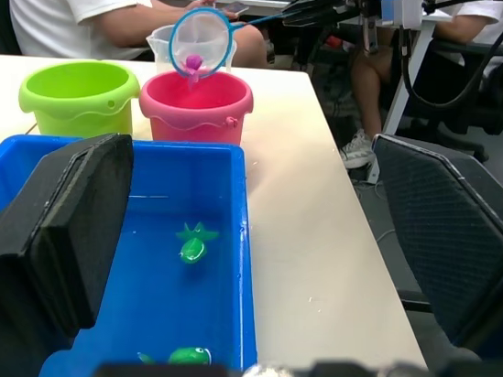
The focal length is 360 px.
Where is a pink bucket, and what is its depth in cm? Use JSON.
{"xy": [205, 112], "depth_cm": 32.5}
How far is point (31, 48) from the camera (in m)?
0.91
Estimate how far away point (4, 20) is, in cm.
90.9
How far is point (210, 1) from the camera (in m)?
0.93
